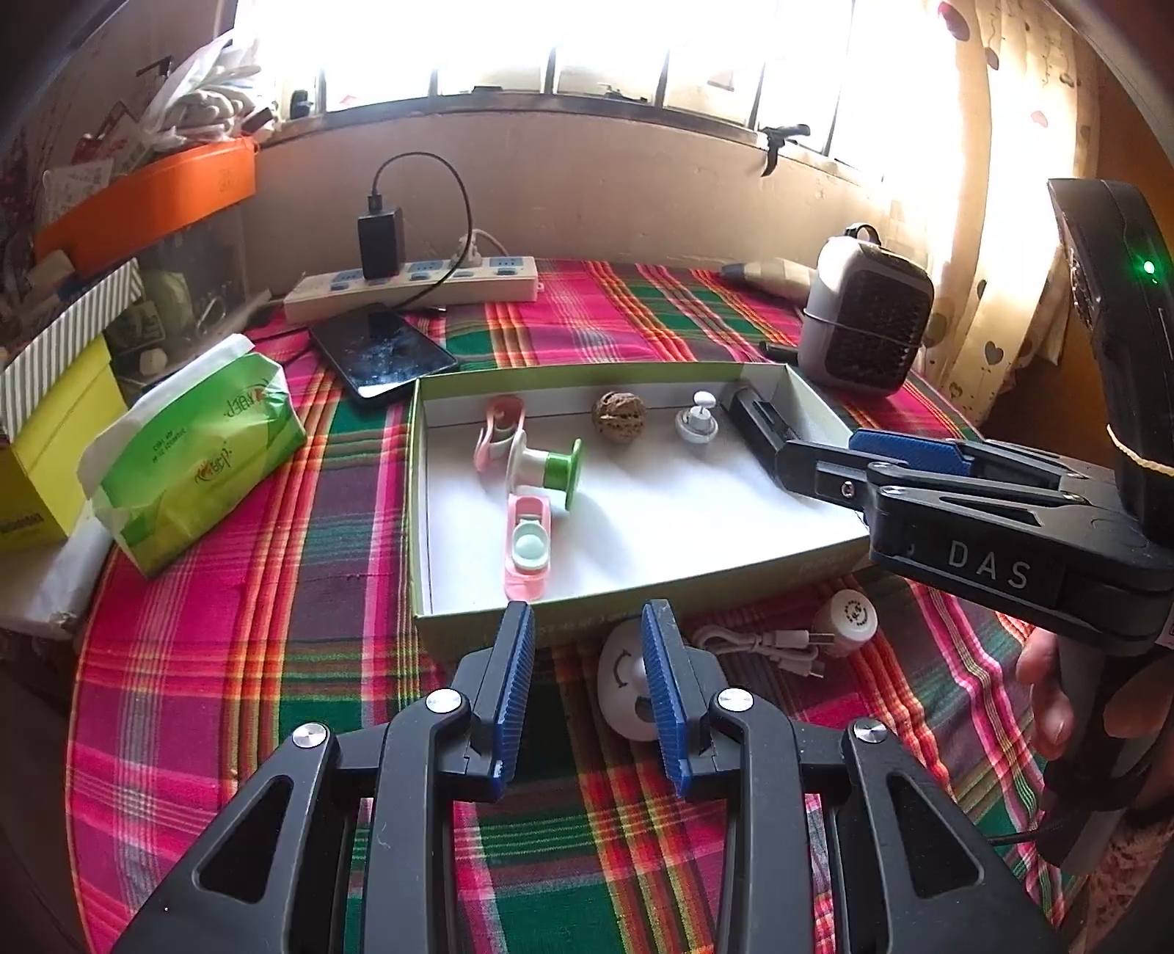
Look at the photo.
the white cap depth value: 167 mm.
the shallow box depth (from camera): 150 mm.
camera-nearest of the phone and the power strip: The phone.
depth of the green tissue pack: 172 mm.
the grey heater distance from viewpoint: 294 mm.
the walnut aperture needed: 29 mm.
